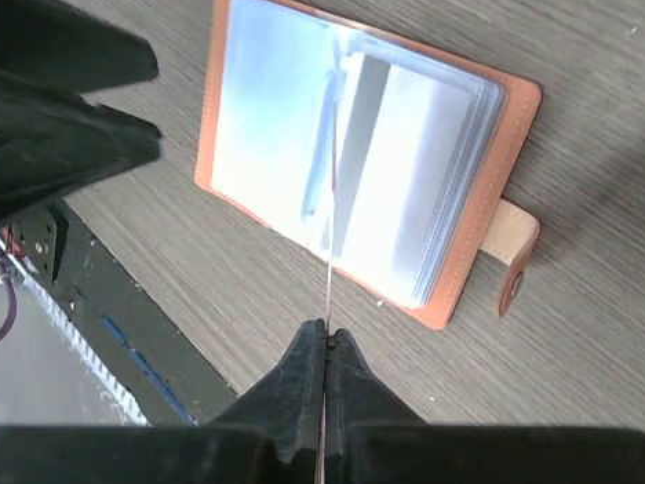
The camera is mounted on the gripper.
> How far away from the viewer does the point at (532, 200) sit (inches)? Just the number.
7.6
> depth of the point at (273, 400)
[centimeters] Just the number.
9.0
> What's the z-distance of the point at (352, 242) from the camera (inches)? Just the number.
9.3
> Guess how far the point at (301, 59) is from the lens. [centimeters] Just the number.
23.5
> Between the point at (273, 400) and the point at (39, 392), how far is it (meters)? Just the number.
0.562
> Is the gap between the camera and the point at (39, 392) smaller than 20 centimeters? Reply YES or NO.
NO.
